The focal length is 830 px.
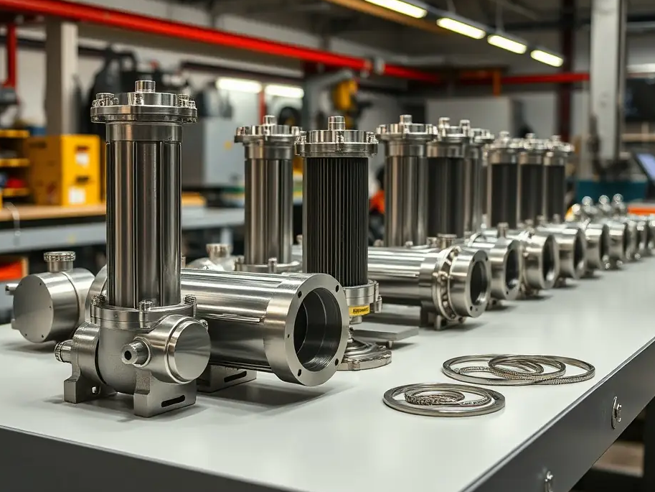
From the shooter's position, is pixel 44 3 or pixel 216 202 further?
pixel 216 202

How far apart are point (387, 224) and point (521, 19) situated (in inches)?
375

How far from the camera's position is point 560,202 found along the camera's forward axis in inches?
104

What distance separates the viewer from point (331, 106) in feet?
28.0

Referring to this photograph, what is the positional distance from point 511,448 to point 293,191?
0.86m

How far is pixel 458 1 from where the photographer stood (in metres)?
10.3

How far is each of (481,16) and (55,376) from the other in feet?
32.3

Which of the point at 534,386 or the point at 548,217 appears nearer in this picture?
the point at 534,386

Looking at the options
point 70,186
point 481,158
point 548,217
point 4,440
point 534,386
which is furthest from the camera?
point 70,186

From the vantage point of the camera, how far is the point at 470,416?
997mm

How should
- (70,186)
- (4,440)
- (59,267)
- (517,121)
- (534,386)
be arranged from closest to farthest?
(4,440) → (534,386) → (59,267) → (70,186) → (517,121)

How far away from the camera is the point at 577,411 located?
105 cm

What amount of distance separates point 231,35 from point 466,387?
5.97 metres

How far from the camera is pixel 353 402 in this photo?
1.07 metres

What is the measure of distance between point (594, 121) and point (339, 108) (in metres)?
3.08

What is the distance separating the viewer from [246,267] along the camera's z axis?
1571mm

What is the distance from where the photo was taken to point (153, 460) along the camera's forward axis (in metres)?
0.83

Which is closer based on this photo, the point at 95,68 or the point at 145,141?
the point at 145,141

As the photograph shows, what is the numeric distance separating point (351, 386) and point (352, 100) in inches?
288

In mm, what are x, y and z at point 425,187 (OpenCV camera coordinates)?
(211, -125, 1780)

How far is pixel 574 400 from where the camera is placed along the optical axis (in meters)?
1.06

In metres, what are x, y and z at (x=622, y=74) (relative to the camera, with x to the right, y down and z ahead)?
(2.04, -1.19, 5.73)

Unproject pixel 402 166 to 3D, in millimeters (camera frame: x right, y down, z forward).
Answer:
(157, -166, 1741)
